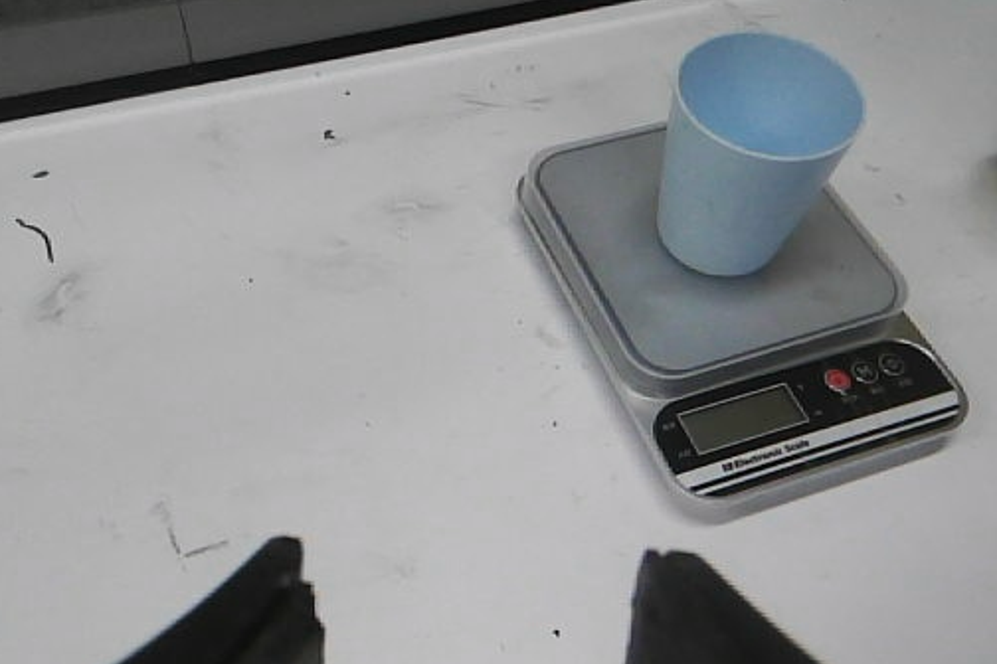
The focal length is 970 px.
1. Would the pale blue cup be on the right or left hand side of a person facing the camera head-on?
Left.
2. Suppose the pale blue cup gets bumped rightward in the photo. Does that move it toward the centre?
No.
